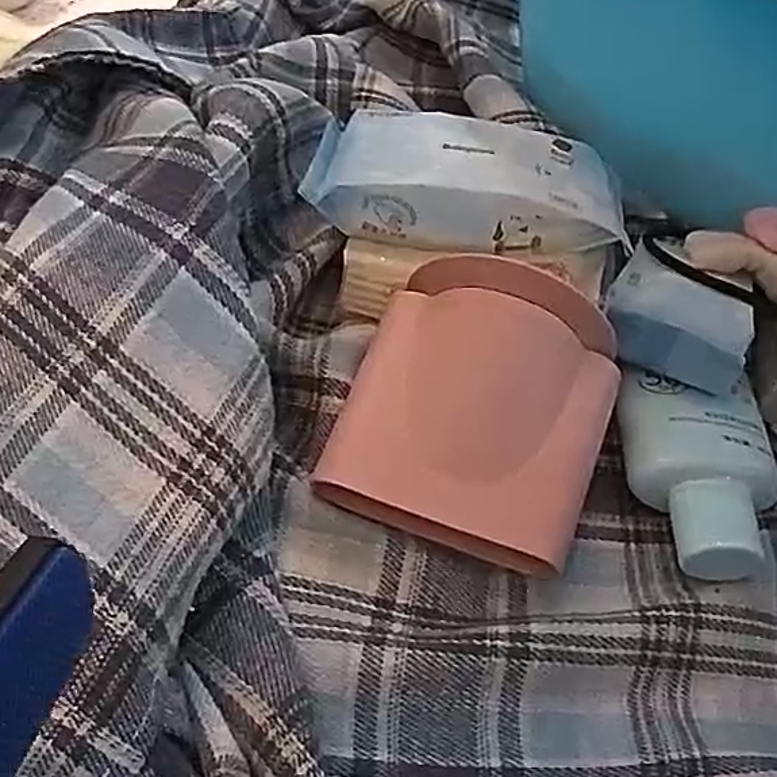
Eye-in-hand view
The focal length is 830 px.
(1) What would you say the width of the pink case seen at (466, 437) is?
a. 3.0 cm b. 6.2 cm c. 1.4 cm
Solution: b.
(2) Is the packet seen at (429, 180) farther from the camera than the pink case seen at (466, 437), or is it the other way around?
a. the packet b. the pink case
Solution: a.
